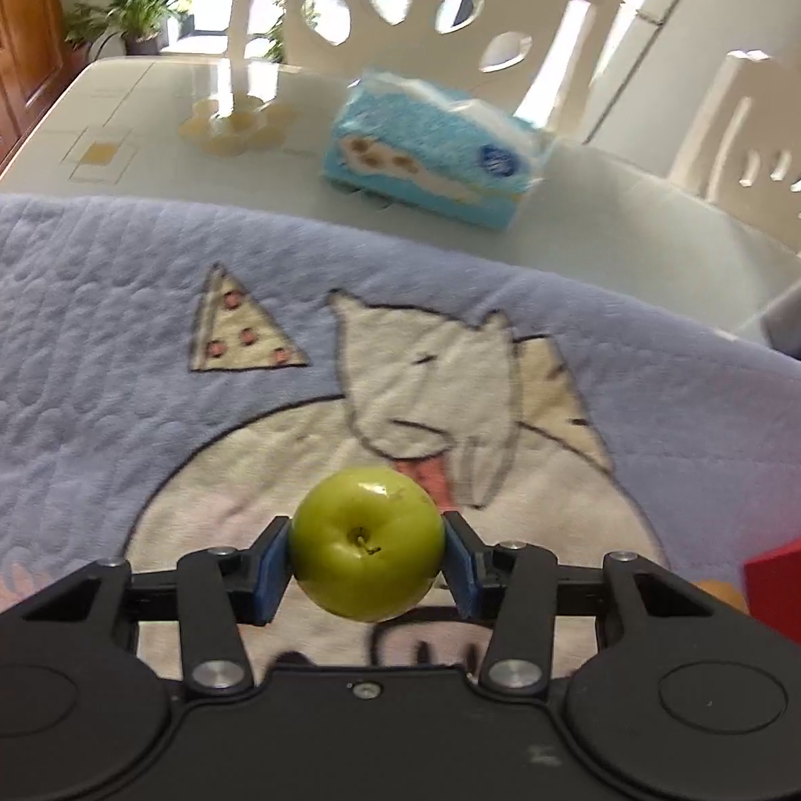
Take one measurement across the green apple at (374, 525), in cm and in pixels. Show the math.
Actual span ≈ 4.2 cm
Edge pixels: (331, 612), (401, 473)
Span in the image = √((401 − 331)² + (612 − 473)²) = 156 px
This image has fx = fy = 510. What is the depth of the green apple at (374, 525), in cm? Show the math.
Distance = focal length × actual span / span in the image = 510 × 4.2 / 156 = 13.7 cm
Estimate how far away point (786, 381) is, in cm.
28.9
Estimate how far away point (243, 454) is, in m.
0.21
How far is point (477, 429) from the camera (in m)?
0.24
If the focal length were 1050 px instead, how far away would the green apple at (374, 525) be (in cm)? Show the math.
Distance = focal length × actual span / span in the image = 1050 × 4.2 / 156 = 28.3 cm
